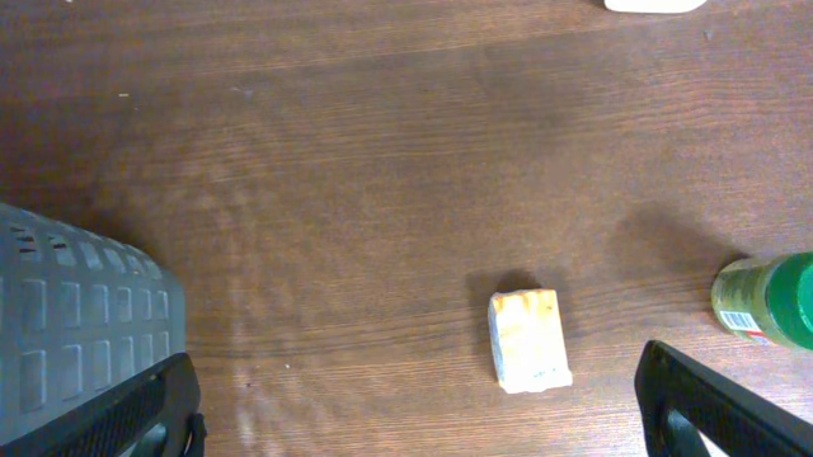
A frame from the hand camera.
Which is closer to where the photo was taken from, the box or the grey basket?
The grey basket
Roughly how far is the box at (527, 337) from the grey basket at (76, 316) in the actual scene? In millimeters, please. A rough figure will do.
Around 294 mm
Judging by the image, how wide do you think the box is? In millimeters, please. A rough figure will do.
Around 56 mm
